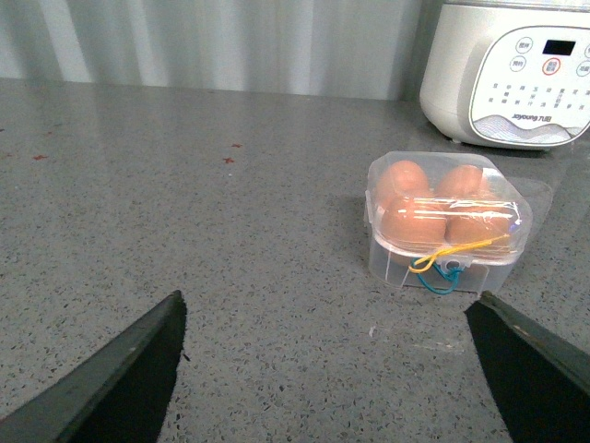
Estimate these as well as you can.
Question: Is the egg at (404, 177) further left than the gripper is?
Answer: Nope

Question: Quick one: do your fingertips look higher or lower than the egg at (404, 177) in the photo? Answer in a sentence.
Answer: The fingertips are lower in the photo.

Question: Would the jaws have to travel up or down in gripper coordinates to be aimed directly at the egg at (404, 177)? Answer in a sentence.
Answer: In the gripper's frame, the vertical direction toward the egg at (404, 177) is down.

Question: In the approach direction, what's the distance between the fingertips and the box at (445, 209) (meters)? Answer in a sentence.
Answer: Ignoring sideways offset, the box at (445, 209) is ahead of the fingertips along the gripper's axis by 0.131 meters.

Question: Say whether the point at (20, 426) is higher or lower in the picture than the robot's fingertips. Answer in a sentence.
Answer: The point at (20, 426) is lower in the picture.

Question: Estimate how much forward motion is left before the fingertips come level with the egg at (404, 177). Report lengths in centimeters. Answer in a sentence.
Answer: The remaining forward travel before the fingers are even with the egg at (404, 177) is 17.8 centimeters.

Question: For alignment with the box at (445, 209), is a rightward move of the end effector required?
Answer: Yep

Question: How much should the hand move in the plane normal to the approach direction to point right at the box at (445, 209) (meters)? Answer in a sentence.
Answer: To line the gripper up with the box at (445, 209) in its own frame, it should move 0.088 meters to the right and 0.039 meters down.

